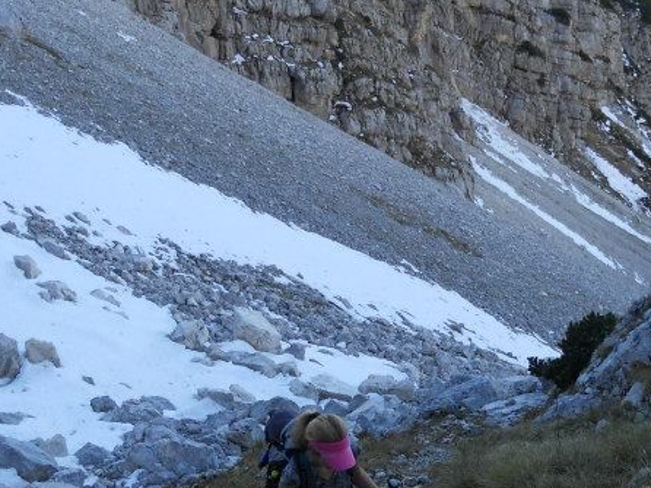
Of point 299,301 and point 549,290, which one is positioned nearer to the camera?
point 299,301

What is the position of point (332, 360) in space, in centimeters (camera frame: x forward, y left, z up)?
(1365, -11, -198)

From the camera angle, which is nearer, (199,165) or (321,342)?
(321,342)

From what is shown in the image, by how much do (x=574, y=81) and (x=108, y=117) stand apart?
191 feet

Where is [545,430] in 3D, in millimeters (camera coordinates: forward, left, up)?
(8787, -2421, -2055)

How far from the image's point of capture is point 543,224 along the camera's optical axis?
40914mm

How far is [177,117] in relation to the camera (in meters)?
25.1

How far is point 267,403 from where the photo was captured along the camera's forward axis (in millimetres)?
10901

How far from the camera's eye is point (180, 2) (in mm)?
39314

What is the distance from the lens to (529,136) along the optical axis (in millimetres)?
65602

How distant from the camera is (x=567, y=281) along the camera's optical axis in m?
29.9

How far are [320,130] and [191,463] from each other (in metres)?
25.1

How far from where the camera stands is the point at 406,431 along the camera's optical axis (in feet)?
34.6

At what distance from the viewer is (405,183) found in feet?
104

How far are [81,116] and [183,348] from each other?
36.6 ft

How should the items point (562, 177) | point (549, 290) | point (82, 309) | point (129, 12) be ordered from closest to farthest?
point (82, 309), point (549, 290), point (129, 12), point (562, 177)

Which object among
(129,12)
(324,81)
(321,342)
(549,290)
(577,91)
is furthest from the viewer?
(577,91)

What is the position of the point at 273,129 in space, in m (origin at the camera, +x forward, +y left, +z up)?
(28.97, 1.82, 4.01)

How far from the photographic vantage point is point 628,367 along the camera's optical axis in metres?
9.04

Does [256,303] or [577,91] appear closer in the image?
[256,303]

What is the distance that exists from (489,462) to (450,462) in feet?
3.88

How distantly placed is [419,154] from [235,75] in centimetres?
1122

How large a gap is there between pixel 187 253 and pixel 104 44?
1415 cm
